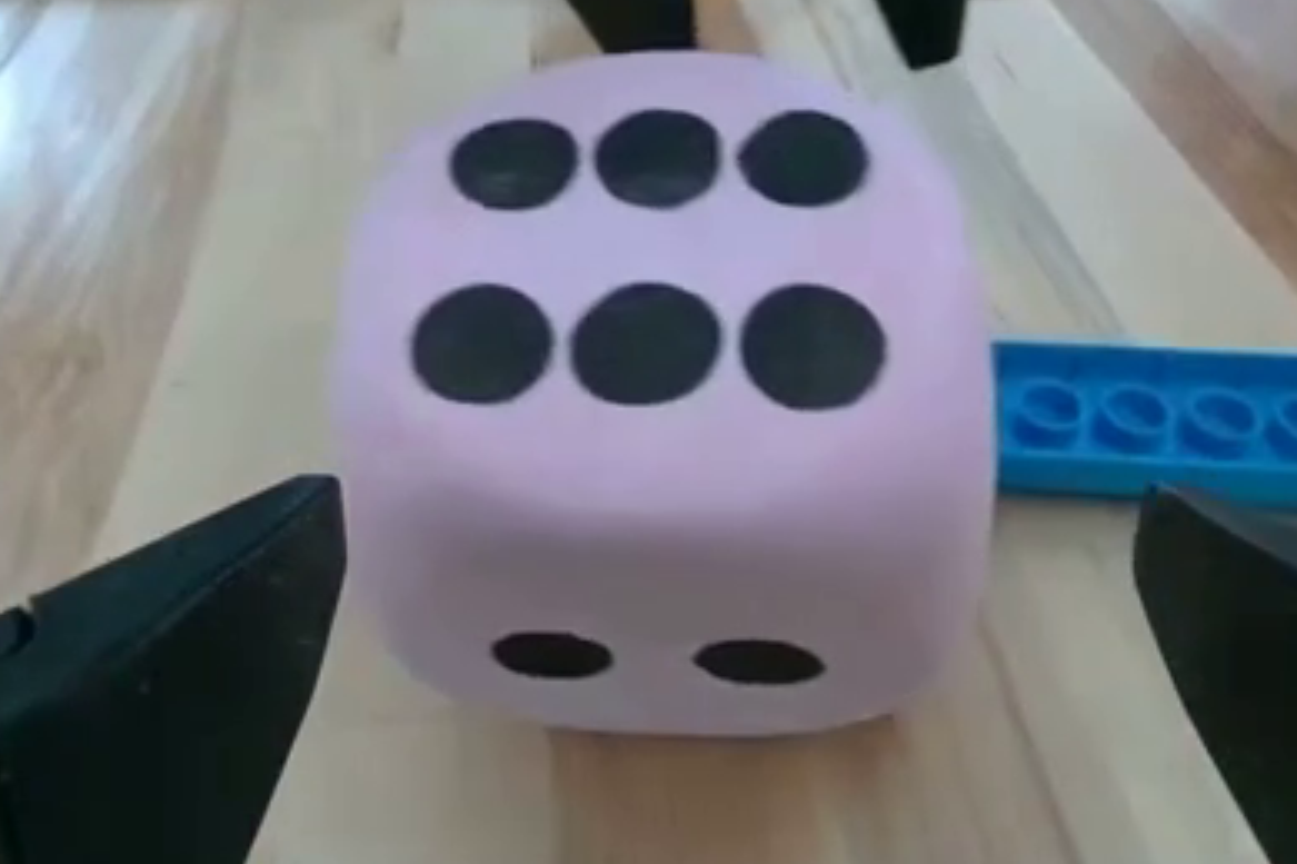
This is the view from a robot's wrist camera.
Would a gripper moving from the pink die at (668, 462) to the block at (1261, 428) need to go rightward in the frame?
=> yes
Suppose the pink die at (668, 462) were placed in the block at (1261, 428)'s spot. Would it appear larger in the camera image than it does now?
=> no
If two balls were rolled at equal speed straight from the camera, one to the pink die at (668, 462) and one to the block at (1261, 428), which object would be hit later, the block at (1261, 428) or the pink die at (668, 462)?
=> the block
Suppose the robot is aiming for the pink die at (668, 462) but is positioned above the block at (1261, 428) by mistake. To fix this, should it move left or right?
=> left
